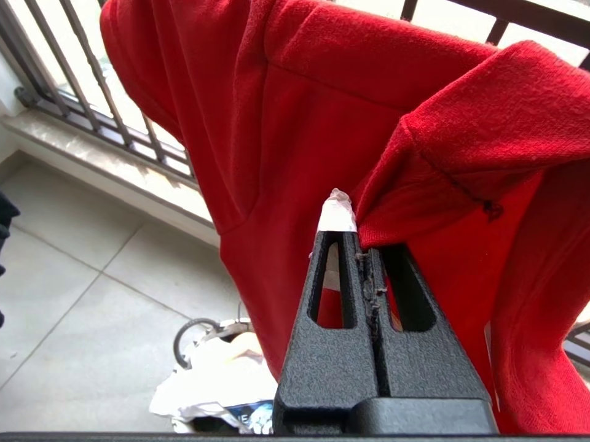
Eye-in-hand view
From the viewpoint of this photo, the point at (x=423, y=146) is 10.7 cm away.
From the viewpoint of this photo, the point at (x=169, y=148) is 135.9 cm away.
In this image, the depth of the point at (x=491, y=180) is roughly 10.6 cm.
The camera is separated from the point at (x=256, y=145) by 16.5 cm.
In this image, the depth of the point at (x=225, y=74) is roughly 16.4 cm.
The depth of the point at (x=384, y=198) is 11.9 cm.
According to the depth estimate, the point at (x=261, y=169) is 17.1 cm from the camera.
